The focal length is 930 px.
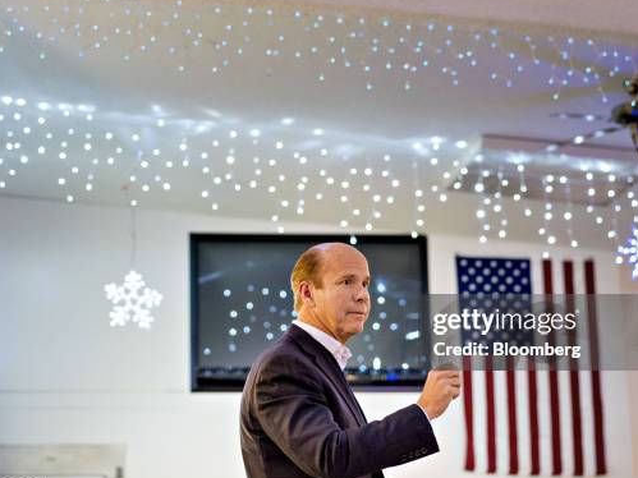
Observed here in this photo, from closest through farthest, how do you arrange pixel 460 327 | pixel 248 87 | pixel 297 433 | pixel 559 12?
1. pixel 297 433
2. pixel 460 327
3. pixel 559 12
4. pixel 248 87

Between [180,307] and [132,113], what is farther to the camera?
[180,307]

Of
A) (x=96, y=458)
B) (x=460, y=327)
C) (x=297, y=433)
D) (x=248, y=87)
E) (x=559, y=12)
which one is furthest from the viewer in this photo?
(x=96, y=458)

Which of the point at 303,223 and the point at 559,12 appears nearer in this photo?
the point at 559,12

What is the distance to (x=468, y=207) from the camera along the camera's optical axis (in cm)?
653

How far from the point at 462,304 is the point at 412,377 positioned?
4.41 meters

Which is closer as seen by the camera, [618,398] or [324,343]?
[324,343]

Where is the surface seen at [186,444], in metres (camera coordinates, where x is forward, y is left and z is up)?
(7.10, 1.01, -1.57)

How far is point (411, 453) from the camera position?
1.77m

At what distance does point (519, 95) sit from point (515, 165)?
3.47 feet

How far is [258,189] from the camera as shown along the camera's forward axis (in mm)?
6393

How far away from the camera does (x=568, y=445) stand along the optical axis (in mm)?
7201

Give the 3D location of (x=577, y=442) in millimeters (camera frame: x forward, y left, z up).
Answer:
(7165, -2013, -1590)

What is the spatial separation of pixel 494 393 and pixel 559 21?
4338 mm

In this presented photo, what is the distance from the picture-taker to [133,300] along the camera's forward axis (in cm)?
719

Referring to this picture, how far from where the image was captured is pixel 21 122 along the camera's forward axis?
5112 millimetres

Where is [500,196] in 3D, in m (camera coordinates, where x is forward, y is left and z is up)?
(6.17, -1.21, 0.29)

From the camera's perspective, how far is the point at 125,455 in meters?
7.05

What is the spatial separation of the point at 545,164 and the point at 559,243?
6.51 ft

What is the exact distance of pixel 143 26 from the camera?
399cm

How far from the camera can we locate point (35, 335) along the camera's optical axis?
718 cm

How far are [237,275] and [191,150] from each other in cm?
176

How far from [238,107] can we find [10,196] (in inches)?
113
